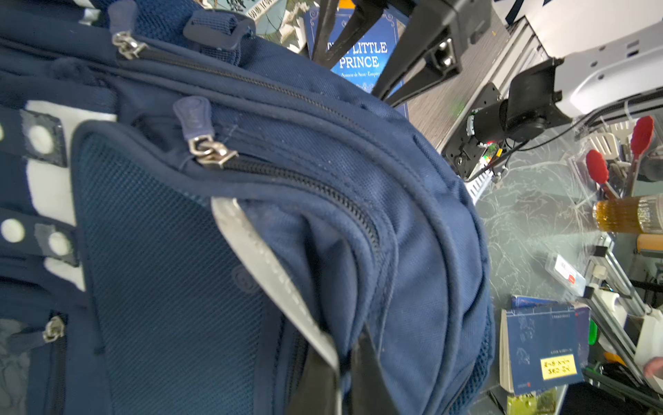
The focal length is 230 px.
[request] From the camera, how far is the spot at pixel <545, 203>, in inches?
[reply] 20.9 inches
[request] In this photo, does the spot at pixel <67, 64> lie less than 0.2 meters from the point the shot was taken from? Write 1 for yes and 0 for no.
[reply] 1
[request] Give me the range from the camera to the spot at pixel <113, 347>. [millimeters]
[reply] 119 millimeters
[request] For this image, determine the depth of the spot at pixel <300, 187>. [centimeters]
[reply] 7.8 centimeters
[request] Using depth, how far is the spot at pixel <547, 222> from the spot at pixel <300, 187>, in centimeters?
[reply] 67.0 centimeters
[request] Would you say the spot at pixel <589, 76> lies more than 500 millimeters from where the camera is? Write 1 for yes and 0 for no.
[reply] 0
